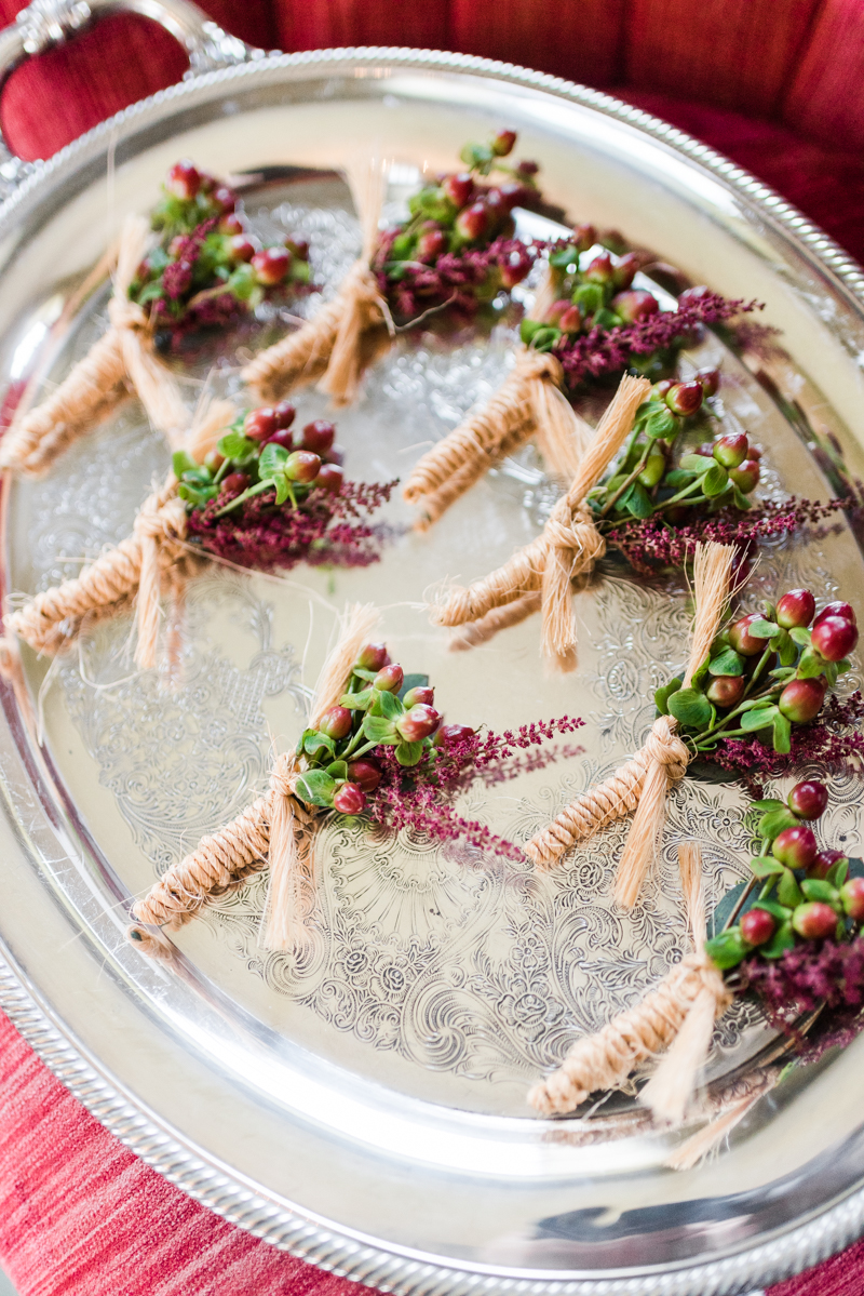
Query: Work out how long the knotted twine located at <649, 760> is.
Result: 6.7 cm.
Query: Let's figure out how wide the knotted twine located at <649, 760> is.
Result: 1.0 cm.
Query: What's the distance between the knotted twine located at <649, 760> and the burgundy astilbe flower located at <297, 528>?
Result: 8.7 cm.
